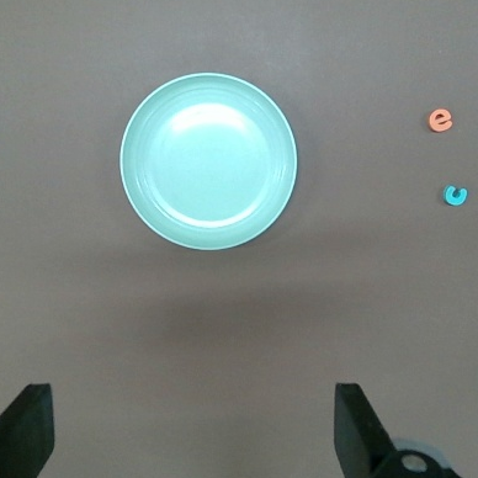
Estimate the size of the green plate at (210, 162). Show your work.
True size ≈ 19.7 cm
Edges: (208, 73), (208, 249)
Apparent size = 249 - 73 = 176 px
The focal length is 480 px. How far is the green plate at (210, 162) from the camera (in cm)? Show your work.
Distance from the camera = focal length * true size / apparent size = 480 * 19.7 / 176 = 53.7 cm
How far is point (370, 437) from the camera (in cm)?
11.7
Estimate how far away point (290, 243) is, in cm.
57.1
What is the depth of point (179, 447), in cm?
61.2
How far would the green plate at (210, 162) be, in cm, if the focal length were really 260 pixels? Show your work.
Distance from the camera = focal length * true size / apparent size = 260 * 19.7 / 176 = 29.1 cm
